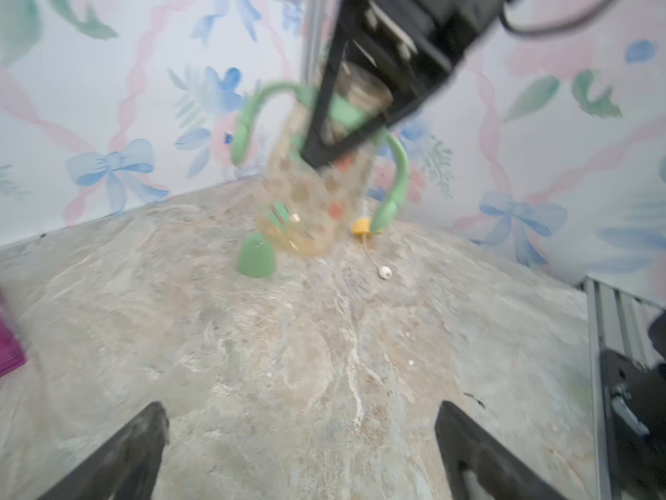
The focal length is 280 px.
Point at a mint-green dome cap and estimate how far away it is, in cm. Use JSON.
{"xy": [257, 260], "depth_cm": 42.0}
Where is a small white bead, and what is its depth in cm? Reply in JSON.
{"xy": [384, 271], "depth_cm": 47.2}
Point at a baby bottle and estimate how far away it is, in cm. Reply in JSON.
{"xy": [310, 203], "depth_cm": 19.0}
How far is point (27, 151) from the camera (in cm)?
41.7
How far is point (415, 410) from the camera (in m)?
0.29
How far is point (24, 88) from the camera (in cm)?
38.9
